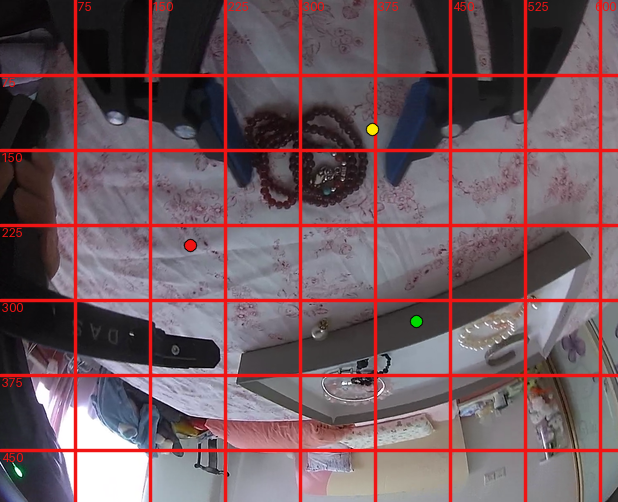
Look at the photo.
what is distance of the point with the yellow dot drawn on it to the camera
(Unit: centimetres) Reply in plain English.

The distance from the camera to the point with the yellow dot drawn on it comes out to 10.8 cm.

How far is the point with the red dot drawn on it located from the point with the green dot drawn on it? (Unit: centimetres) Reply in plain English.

The distance separating the point with the red dot drawn on it and the point with the green dot drawn on it is roughly 16.4 cm.

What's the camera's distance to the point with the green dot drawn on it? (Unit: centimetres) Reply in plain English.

The depth of the point with the green dot drawn on it is 16.8 cm.

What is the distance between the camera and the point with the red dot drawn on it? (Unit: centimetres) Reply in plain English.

The camera sees the point with the red dot drawn on it at a depth of 15.8 cm.

